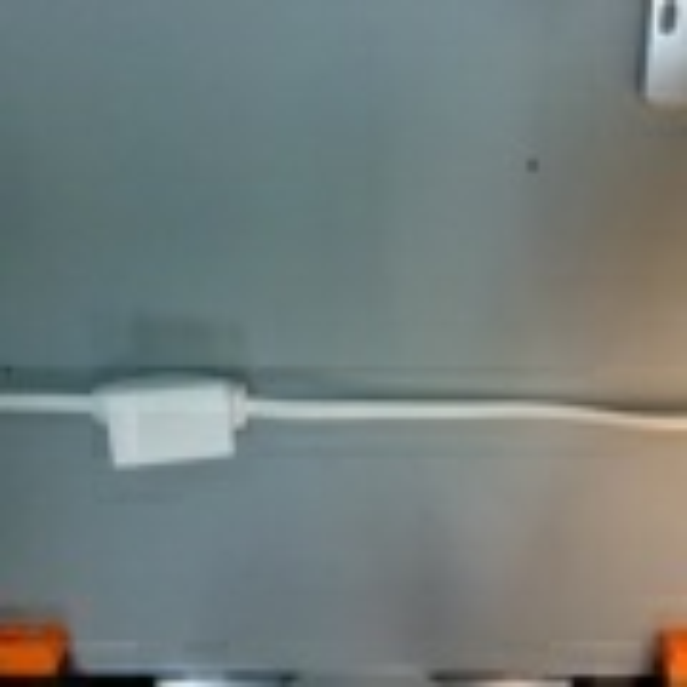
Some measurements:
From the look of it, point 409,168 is 12.0 in from the camera.
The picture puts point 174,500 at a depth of 14.2 in.
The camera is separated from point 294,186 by 12.1 in.
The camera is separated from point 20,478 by 14.0 in.
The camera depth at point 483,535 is 14.3 in.
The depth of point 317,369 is 13.1 in.
